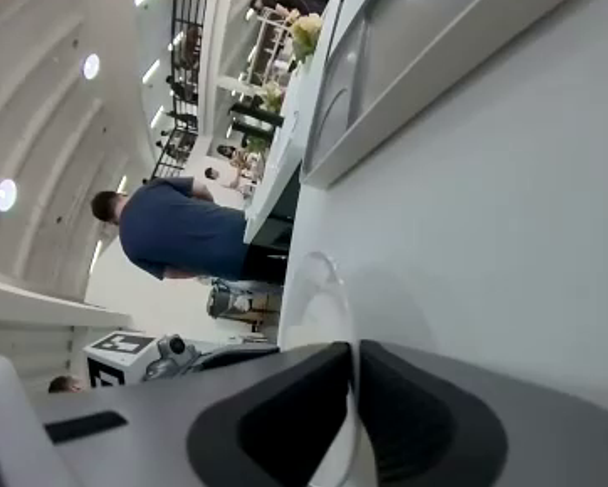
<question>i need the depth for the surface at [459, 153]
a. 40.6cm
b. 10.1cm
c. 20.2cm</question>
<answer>b. 10.1cm</answer>
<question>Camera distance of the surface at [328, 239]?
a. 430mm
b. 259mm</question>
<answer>b. 259mm</answer>
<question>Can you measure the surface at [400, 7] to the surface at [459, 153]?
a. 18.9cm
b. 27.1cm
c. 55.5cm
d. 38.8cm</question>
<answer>a. 18.9cm</answer>
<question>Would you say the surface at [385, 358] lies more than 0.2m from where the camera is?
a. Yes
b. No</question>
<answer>b. No</answer>
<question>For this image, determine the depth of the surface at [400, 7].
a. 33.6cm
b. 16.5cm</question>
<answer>b. 16.5cm</answer>
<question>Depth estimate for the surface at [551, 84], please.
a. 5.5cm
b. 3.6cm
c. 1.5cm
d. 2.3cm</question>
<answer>a. 5.5cm</answer>
